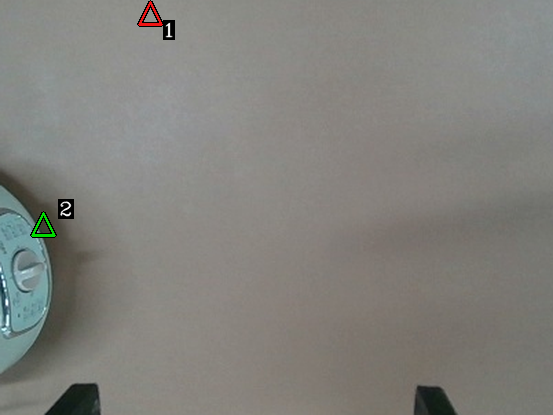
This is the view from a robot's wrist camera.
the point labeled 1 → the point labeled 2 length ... 25.6 centimetres
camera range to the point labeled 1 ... 55.1 centimetres
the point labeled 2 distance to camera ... 59.0 centimetres
